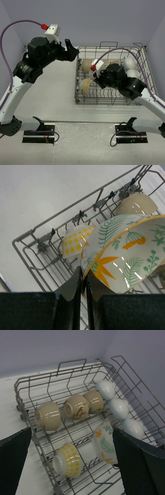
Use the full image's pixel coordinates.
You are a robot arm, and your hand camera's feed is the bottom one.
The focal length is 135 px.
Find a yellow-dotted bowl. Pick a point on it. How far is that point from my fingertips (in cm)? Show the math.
Where the fingertips would meet: pixel (70, 435), depth: about 14.8 cm
Yellow-dotted bowl: pixel (67, 460), depth: about 41.3 cm
Ahead = object depth - fingertip depth = 41.3 - 14.8 = 26.5 cm
Right of the fingertips: about -2.3 cm
Down from the fingertips: about 12.0 cm
Total distance = sqrt(ahead^2 + right^2 + down^2) = sqrt(26.5^2 + (-2.3)^2 + 12.0^2) = 29.2 cm
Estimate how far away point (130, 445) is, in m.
0.100
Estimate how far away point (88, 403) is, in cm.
57.6
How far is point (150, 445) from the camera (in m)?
0.090
